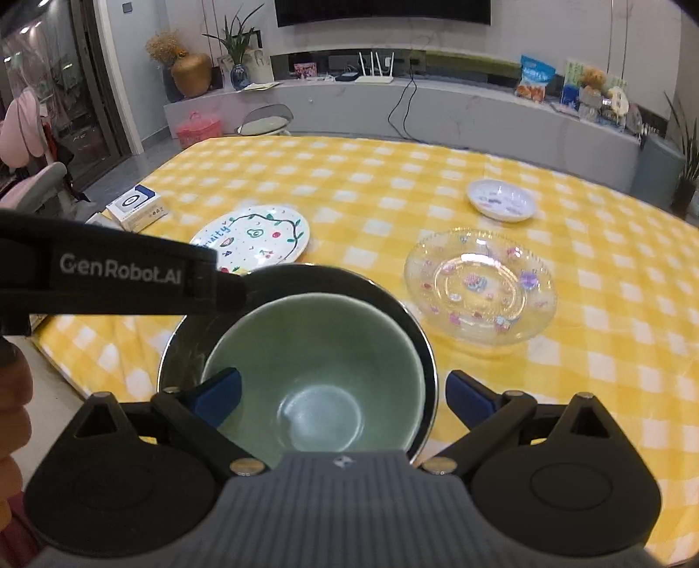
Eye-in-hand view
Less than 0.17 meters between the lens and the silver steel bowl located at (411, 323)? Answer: yes
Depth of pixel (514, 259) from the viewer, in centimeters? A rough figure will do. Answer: 28
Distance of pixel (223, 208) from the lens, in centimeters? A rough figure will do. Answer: 40
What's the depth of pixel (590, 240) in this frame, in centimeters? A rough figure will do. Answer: 31
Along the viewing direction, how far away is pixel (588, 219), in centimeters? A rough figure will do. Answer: 34
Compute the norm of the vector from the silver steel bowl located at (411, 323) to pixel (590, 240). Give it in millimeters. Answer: 333
